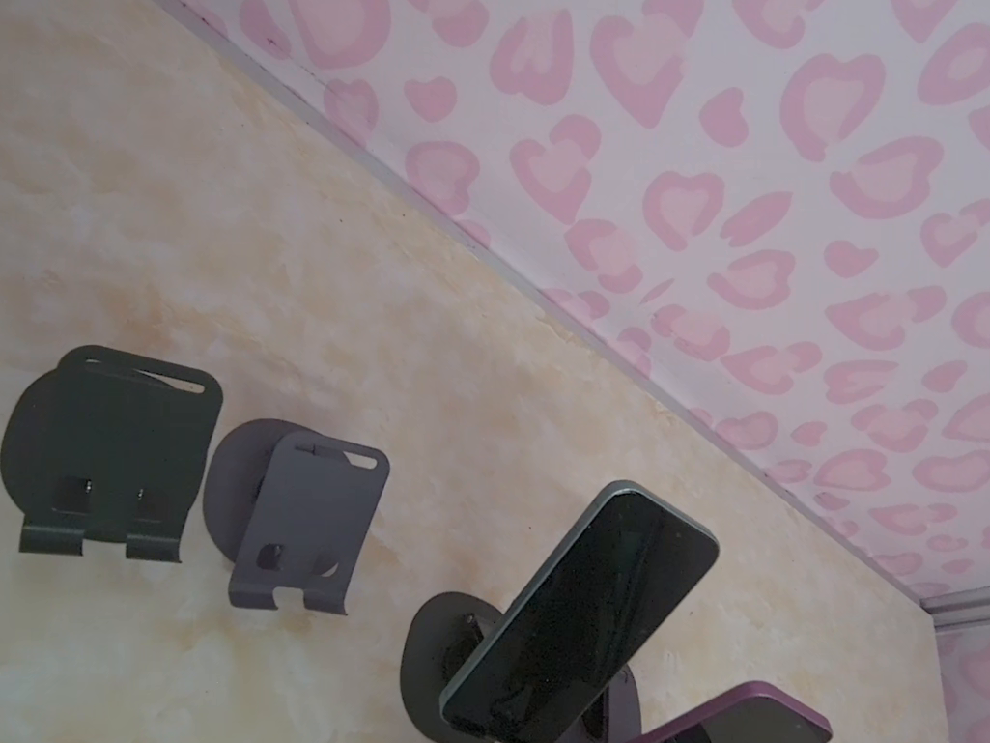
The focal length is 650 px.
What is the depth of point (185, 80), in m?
0.403
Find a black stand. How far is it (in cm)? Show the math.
Position in the image: (293, 484)
Opposite edges: (256, 608), (310, 430)
Span in pixels = sqrt((310 - 256)**2 + (608 - 430)**2) = 186 px
Physical span ~ 8.5 cm
Distance = focal length * physical span / span in pixels = 650 * 8.5 / 186 = 29.7 cm
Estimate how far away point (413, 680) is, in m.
0.367
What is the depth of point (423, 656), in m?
0.375
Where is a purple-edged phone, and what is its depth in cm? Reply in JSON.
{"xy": [749, 729], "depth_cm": 33.9}
